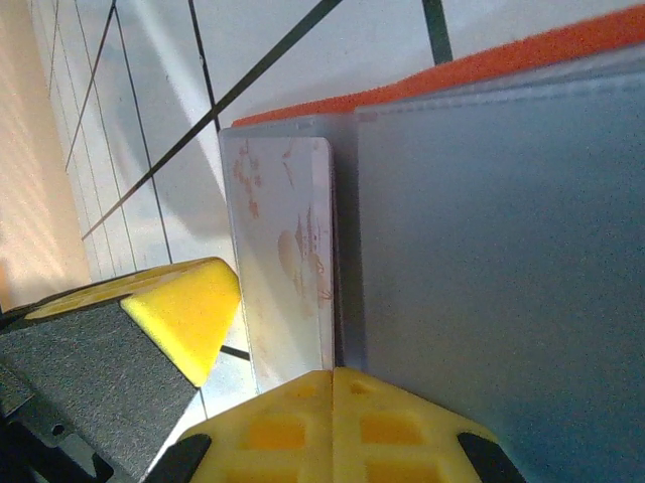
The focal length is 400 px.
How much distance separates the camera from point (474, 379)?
0.07m

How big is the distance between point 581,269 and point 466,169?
2.3cm

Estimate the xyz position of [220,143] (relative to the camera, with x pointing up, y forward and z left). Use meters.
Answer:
(0.037, 0.142, 0.036)

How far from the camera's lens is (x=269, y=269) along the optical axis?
12.3 centimetres

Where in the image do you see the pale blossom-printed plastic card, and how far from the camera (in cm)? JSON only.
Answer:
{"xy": [287, 252], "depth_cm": 10.8}

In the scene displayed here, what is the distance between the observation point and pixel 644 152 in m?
0.05

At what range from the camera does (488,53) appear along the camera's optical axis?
66mm

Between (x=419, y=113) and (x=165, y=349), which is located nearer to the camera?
(x=419, y=113)

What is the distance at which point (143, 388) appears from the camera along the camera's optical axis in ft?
0.38

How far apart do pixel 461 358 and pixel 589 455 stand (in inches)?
0.91

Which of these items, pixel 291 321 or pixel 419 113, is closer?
pixel 419 113

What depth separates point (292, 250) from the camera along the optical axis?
0.346ft

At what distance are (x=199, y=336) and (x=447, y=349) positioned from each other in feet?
0.26

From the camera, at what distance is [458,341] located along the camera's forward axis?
7.4 cm

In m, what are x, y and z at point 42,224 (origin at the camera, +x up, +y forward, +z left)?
(0.032, 0.604, 0.428)

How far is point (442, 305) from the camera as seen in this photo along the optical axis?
0.07 m

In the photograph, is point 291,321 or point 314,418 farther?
point 291,321

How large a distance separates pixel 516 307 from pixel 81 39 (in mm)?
381
